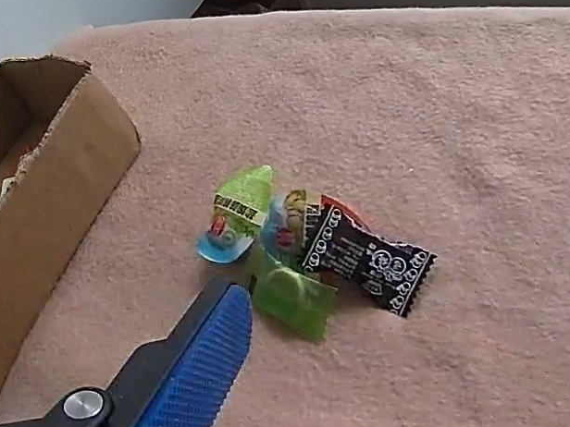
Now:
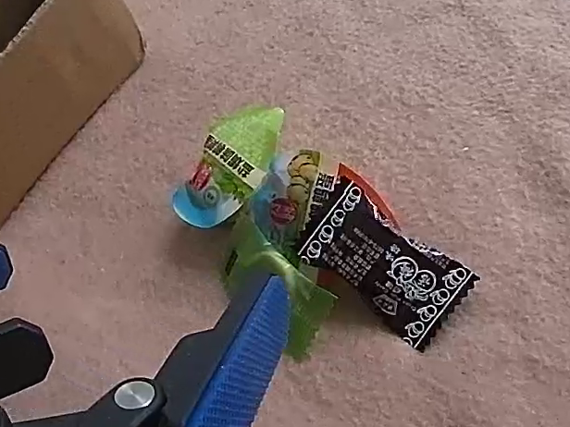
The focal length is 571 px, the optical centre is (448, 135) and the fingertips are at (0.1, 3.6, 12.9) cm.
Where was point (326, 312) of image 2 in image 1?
[331, 302]
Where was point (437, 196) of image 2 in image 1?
[396, 207]
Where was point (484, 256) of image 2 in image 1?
[437, 242]
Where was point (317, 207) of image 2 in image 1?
[311, 228]
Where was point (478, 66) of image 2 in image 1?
[410, 108]
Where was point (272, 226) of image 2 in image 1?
[280, 250]
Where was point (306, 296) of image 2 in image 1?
[315, 293]
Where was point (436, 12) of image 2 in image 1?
[371, 72]
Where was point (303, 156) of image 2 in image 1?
[293, 195]
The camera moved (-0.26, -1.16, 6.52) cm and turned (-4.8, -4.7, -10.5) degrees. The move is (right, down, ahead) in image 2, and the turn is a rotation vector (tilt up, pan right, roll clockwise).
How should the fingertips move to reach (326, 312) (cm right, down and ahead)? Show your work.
In image 1: (331, 302)
Lens distortion: small
With the camera's turn undone = (331, 302) rotated by (4.8, 4.7, 10.5) degrees = (358, 230)
Parallax in y = 230 − 312 = -82 px
Pixels from centre = 230 − 135 = 95 px
Depth = (focal length × move down − pixels from centre × move ahead) / parallax = (571 × (-1.16) − 95 × 6.52) / (-82) = (-662.36 − 619.4) / (-82) = -1281.76 / (-82) = 15.6 cm
Right of the camera ≈ -3.5 cm
Down from the camera ≈ 5.1 cm
From the fingertips = (right, down, depth) − fingertips = (-3.5, 5.1, 15.6) − (0.1, 3.6, 12.9) = (-3.6, 1.5, 2.7) cm
Would closing now pinch that exact spot? no
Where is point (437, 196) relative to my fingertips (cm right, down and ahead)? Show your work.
In image 1: (396, 207)
Lens distortion: small
With the camera's turn undone = (396, 207) rotated by (4.8, 4.7, 10.5) degrees = (435, 153)
Parallax in y = 153 − 196 = -43 px
Pixels from centre = 153 − 135 = 18 px
Depth = (focal length × move down − pixels from centre × move ahead) / parallax = (571 × (-1.16) − 18 × 6.52) / (-43) = (-662.36 − 117.36) / (-43) = -779.72 / (-43) = 18.1 cm
Right of the camera = (x − centre x) × depth / focal length = (437 − 448) × 18.1 / 571 = -0.3 cm
Down from the camera = (y − centre y) × depth / focal length = (196 − 135) × 18.1 / 571 = 1.9 cm
From the fingertips = (right, down, depth) − fingertips = (-0.3, 1.9, 18.1) − (0.1, 3.6, 12.9) = (-0.4, -1.7, 5.2) cm
Would closing now pinch that exact spot? no
